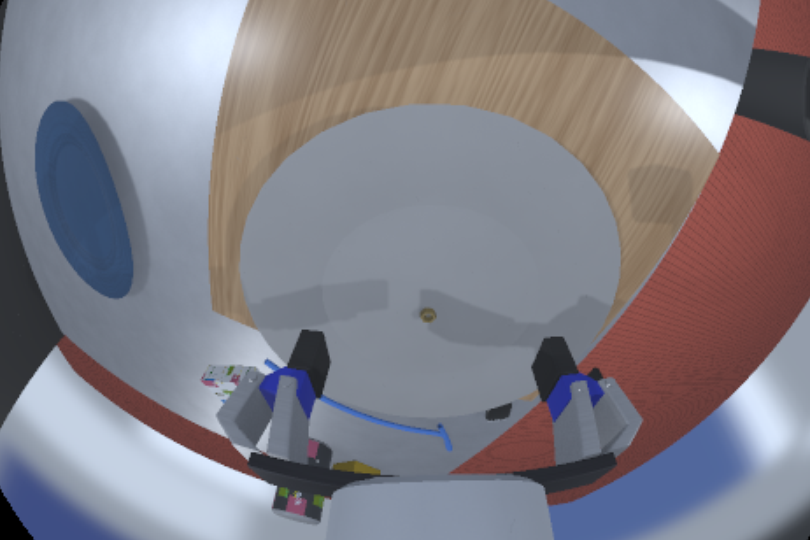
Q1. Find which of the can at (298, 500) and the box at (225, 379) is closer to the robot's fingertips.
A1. box

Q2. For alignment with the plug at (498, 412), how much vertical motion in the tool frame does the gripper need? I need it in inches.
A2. 6.8 down

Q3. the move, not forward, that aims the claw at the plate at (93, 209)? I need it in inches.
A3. 12.7 left and 2.2 up

